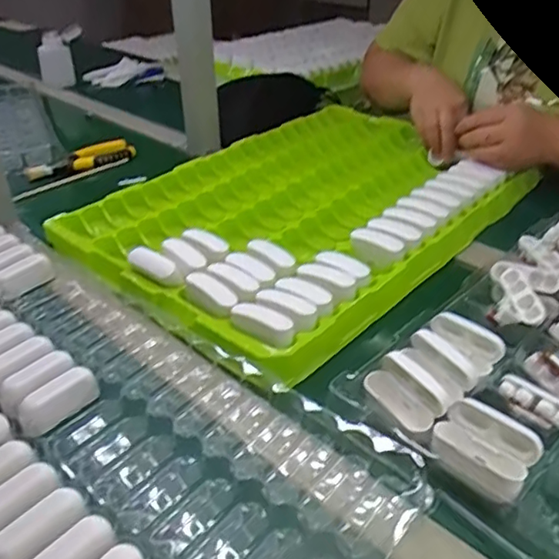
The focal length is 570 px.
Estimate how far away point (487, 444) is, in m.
0.383
